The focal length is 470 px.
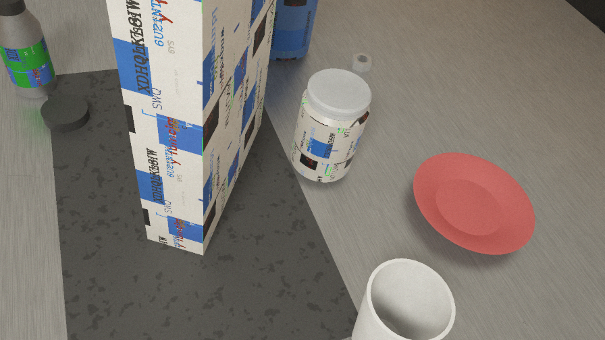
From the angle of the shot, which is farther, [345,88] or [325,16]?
[325,16]

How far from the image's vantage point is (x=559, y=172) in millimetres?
607

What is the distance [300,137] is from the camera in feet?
1.631

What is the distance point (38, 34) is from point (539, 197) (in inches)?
23.50

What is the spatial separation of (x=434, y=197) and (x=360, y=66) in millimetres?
228

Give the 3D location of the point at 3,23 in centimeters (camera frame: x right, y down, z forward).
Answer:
(-30.0, -14.8, 47.7)

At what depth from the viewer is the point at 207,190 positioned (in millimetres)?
390

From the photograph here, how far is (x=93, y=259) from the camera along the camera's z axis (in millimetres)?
433

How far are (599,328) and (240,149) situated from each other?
40.1 centimetres

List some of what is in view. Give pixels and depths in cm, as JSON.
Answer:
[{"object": "nut", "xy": [361, 62], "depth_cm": 66.7}, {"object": "cap", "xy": [65, 112], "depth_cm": 52.1}, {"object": "plate", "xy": [474, 203], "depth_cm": 54.5}, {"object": "jar", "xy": [329, 124], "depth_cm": 45.9}]

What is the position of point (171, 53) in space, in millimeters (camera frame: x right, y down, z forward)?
(-77, -68, 279)

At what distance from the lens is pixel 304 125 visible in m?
0.481

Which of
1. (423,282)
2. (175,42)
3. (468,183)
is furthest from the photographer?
(468,183)

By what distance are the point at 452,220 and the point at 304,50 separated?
1.009ft

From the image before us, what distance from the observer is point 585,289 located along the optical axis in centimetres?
49.8

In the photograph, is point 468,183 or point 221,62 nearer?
point 221,62

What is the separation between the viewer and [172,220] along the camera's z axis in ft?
1.372

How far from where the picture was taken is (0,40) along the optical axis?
48.6 cm
